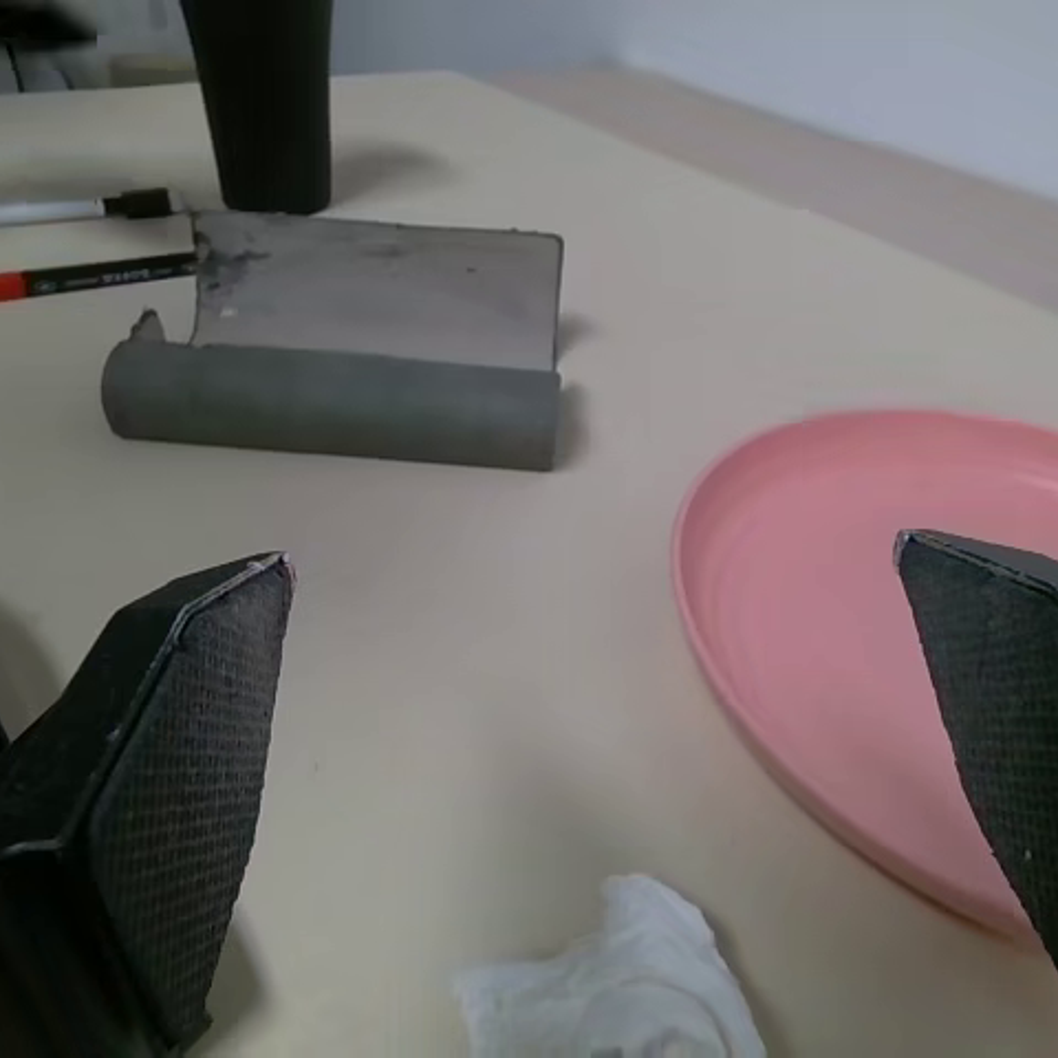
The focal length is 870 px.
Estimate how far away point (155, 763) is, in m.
0.07
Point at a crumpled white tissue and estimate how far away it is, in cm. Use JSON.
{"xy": [620, 984], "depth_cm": 14.8}
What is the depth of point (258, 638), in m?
0.09
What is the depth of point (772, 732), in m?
0.20
